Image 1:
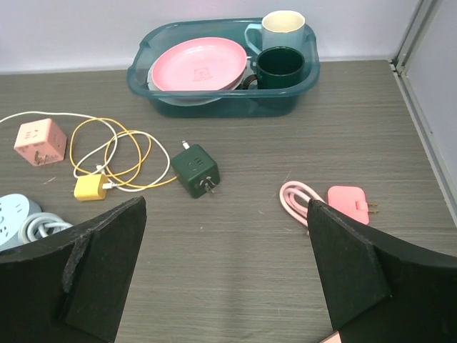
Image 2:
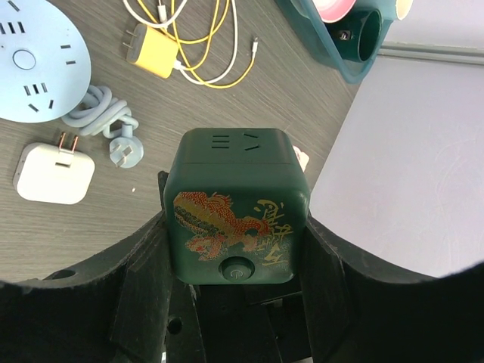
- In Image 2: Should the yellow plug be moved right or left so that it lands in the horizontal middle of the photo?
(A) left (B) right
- (B)
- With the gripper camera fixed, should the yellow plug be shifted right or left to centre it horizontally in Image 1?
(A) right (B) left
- (A)
